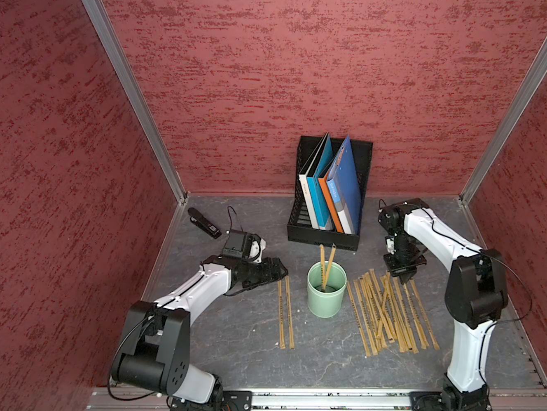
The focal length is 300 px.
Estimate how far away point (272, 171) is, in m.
1.172
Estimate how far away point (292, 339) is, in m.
0.866
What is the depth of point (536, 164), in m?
0.892
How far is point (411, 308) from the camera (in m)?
0.940
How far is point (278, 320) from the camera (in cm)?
90.2
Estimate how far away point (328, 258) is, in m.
0.845
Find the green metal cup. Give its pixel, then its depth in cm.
(328, 303), 86.7 cm
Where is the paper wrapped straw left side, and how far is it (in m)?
(291, 345), 0.854 m
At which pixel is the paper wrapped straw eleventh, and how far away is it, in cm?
(391, 338), 84.9 cm
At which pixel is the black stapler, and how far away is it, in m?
(196, 216), 1.110 m
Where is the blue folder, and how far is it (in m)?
(342, 172), 0.907 m
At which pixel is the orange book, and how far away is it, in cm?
(322, 180), 86.9 cm
